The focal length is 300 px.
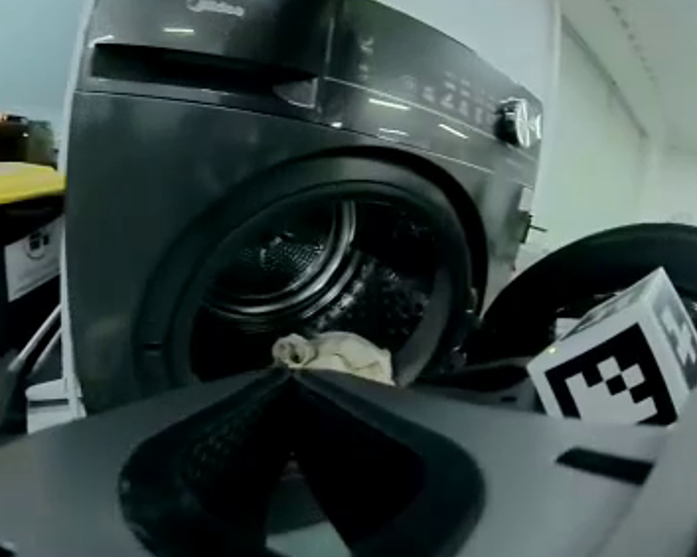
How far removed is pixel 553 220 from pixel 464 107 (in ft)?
6.982

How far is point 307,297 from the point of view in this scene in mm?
855

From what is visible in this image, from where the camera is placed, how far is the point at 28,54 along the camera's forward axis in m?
0.546

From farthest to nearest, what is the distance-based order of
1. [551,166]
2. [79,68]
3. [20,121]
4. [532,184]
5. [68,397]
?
[551,166] → [20,121] → [68,397] → [532,184] → [79,68]

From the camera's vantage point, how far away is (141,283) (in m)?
0.224

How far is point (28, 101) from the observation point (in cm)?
63.8

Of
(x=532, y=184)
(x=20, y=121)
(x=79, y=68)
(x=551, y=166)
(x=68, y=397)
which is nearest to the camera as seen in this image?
(x=79, y=68)

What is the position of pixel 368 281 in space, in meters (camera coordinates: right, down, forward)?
(0.054, 0.009, 0.827)

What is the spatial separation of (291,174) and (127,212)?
14.8 cm

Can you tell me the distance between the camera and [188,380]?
302 millimetres

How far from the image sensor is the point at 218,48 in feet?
0.568

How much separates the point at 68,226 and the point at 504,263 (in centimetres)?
55.5

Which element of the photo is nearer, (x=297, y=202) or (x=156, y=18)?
(x=156, y=18)

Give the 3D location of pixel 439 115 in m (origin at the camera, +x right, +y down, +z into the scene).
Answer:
(0.102, -0.166, 0.284)

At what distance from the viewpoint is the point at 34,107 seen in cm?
66.3

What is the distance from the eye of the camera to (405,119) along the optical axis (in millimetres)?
266

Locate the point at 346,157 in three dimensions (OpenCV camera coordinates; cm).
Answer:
(0.1, -11.5, 26.9)

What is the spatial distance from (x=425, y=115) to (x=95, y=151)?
30.8 centimetres

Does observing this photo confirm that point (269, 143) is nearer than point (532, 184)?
Yes

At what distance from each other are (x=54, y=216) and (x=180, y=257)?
69.7 centimetres

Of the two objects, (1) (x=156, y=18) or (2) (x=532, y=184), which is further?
(2) (x=532, y=184)

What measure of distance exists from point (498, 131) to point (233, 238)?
13.59 inches

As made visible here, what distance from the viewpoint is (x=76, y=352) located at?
0.223 m
